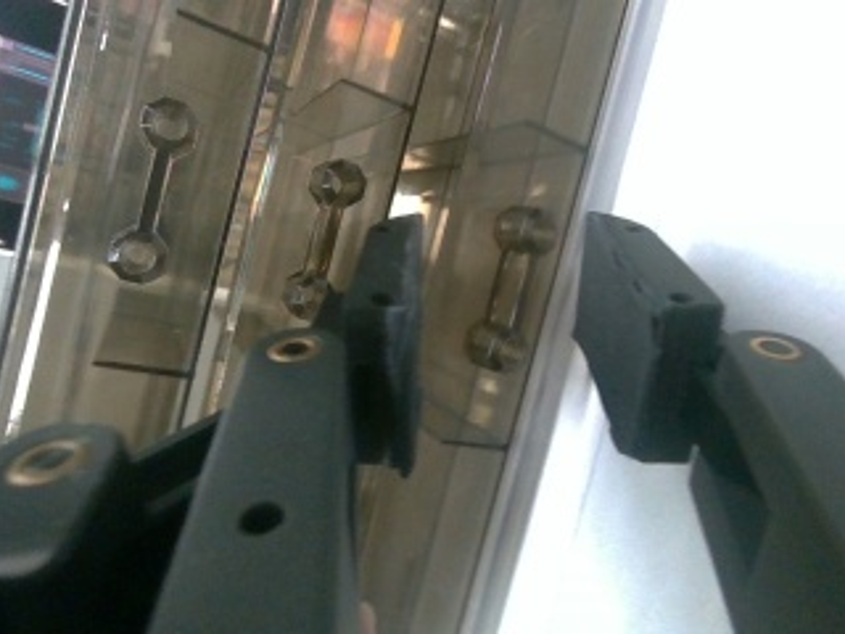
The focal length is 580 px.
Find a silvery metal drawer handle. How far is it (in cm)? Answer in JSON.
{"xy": [167, 122], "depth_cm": 11.0}
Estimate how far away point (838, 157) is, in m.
0.09
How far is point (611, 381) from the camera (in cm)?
8.8
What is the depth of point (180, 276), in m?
0.12
